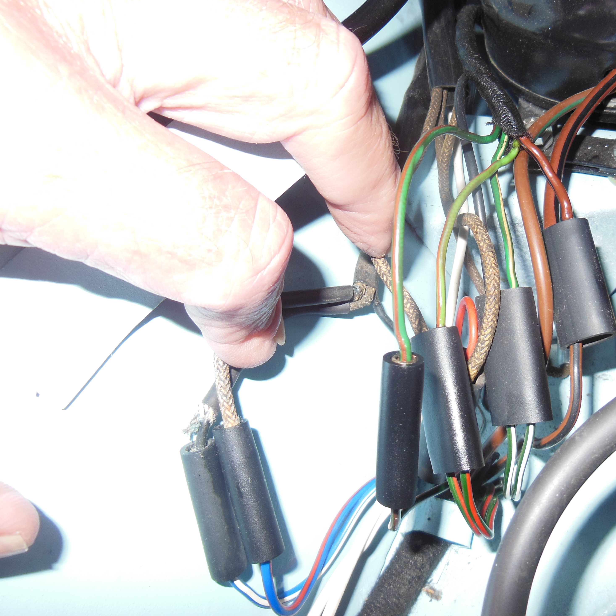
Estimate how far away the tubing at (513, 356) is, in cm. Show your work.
Opposite edges: (504, 289), (521, 424)
Real size ≈ 3.4 cm
Apparent size = √((521 − 504)² + (424 − 289)²) = 136 px
Focal length ≈ 700 px
Distance from the camera = focal length × real size ÷ apparent size = 700 × 3.4 ÷ 136 = 17.5 cm
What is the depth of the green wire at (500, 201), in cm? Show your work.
Opposite edges: (501, 134), (511, 288)
Real size ≈ 4.2 cm
Apparent size = √((511 − 501)² + (288 − 134)²) = 154 px
Distance from the camera = focal length × real size ÷ apparent size = 700 × 4.2 ÷ 154 = 19.1 cm
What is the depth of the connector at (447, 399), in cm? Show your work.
Opposite edges: (435, 327), (458, 471)
Real size ≈ 3.5 cm
Apparent size = √((458 − 435)² + (471 − 327)²) = 146 px
Distance from the camera = focal length × real size ÷ apparent size = 700 × 3.5 ÷ 146 = 16.8 cm
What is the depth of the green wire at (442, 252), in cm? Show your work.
Opposite edges: (466, 133), (399, 361)
Real size ≈ 5.9 cm
Apparent size = √((466 − 399)² + (361 − 133)²) = 238 px
Distance from the camera = focal length × real size ÷ apparent size = 700 × 5.9 ÷ 238 = 17.4 cm
